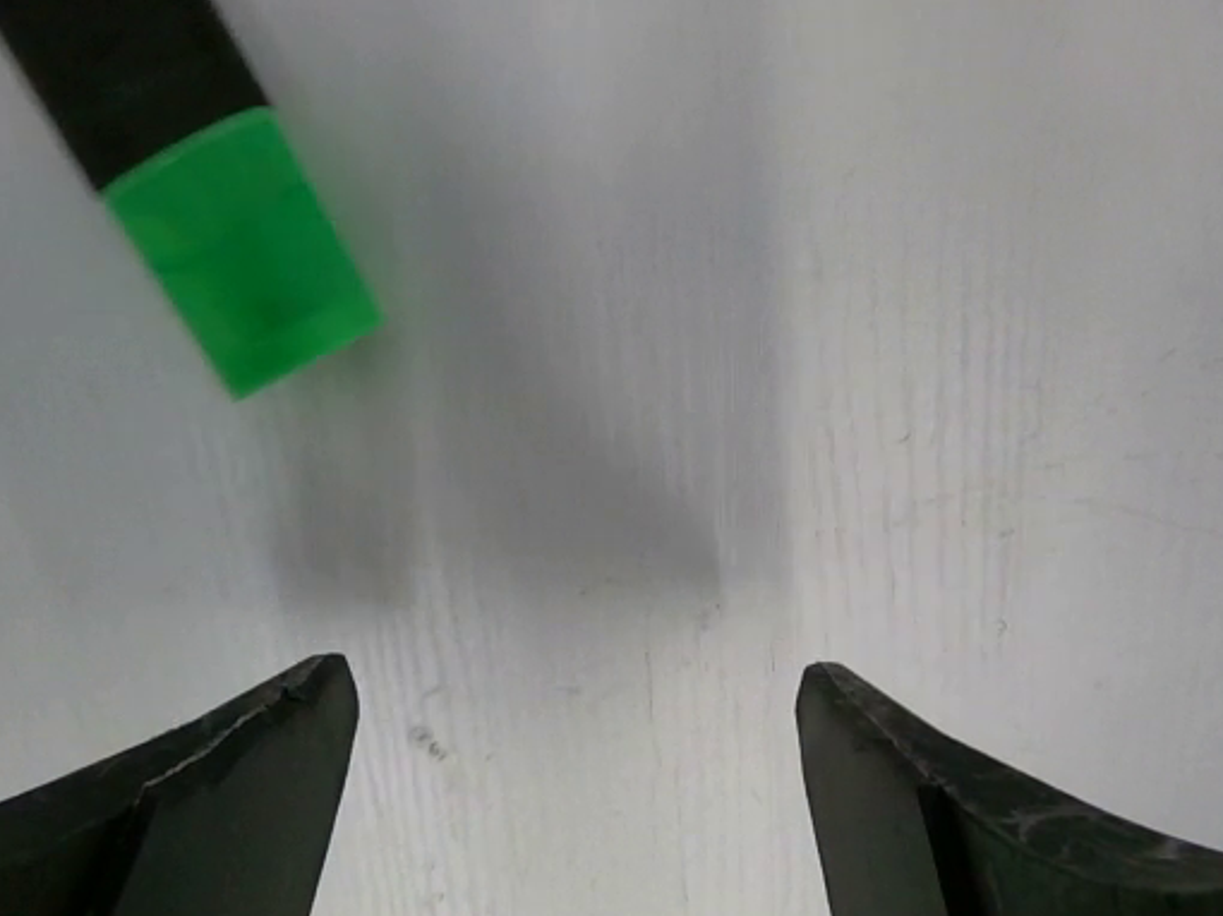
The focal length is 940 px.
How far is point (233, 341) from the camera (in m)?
0.133
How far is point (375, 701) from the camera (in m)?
0.177
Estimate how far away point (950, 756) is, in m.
0.101
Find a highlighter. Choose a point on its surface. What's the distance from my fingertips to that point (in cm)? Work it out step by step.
Where the fingertips would meet: pixel (571, 680), depth ≈ 14.9 cm
Highlighter: pixel (140, 75), depth ≈ 11.9 cm
Forward = object depth - fingertip depth = 11.9 - 14.9 = -3.0 cm
Right of the fingertips ≈ -5.4 cm
Down from the fingertips ≈ -8.1 cm
Distance = √(forward² + right² + down²) = √((-3.0)² + (-5.4)² + (-8.1)²) = 10.2 cm
